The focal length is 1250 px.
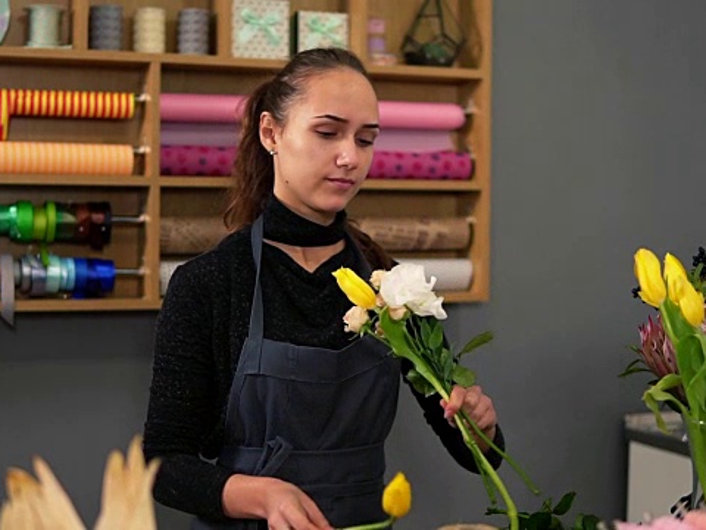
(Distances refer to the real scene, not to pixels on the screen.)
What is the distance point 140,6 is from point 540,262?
4.16 ft

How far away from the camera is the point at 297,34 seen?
306cm

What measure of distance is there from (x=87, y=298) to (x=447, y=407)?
1.68 meters

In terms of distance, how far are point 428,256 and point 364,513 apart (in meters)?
1.31

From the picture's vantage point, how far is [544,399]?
136 inches

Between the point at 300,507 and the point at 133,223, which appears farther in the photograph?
the point at 133,223

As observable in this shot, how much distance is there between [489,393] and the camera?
11.1 ft

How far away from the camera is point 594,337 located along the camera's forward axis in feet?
11.5

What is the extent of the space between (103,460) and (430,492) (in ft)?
2.84

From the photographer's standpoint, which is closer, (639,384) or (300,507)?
(300,507)

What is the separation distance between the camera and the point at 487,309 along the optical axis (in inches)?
133

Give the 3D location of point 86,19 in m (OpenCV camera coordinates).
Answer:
(-0.61, -0.56, 2.86)

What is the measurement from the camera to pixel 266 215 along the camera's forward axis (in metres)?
2.11

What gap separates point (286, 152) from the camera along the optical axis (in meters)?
2.05

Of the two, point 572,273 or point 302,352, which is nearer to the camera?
point 302,352

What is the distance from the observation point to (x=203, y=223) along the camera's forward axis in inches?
117

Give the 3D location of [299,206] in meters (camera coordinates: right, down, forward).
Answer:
(-0.09, -0.10, 2.08)

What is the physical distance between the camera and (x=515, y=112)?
341cm

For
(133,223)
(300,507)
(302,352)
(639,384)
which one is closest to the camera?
(300,507)

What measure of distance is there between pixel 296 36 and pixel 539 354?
110 cm

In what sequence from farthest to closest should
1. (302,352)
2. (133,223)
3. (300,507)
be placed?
1. (133,223)
2. (302,352)
3. (300,507)

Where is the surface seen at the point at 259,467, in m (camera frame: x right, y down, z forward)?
(-0.15, 0.33, 2.01)

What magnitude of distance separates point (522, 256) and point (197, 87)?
1.00 metres
